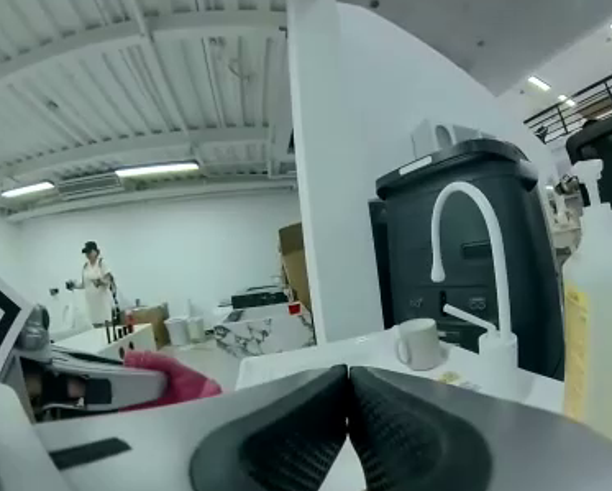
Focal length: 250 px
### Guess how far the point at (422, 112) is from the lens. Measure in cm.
Approximately 225.6 cm.

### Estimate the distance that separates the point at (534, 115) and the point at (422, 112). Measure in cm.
Just about 402.0 cm.

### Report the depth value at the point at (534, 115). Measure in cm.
Around 359.2 cm.

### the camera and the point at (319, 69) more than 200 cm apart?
No.

